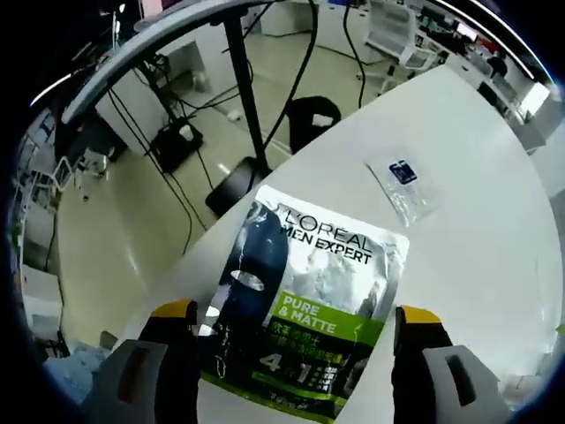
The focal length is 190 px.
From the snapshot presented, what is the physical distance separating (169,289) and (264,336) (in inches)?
3.14

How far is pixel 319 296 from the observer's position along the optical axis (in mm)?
112

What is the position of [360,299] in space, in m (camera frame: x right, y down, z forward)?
(0.044, 0.052, 0.112)

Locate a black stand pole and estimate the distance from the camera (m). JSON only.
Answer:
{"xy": [243, 85], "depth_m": 0.346}

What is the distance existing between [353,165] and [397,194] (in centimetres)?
4.5

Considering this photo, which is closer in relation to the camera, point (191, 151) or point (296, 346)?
point (296, 346)

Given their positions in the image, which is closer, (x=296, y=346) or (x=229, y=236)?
(x=296, y=346)

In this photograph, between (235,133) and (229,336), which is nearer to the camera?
(229,336)

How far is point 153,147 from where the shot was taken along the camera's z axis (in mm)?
974

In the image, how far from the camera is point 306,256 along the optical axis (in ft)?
0.399

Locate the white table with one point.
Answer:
(476, 221)

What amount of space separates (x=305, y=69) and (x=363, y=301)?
202.7cm

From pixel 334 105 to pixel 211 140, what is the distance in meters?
0.813

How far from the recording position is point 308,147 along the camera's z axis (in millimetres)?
151

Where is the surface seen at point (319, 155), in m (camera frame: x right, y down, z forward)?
(0.020, -0.055, 0.148)

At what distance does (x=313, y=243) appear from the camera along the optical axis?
0.124 metres

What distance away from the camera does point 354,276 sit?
0.117 m

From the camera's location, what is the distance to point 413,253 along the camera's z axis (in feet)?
0.402

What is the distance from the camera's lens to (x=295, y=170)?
0.468 feet
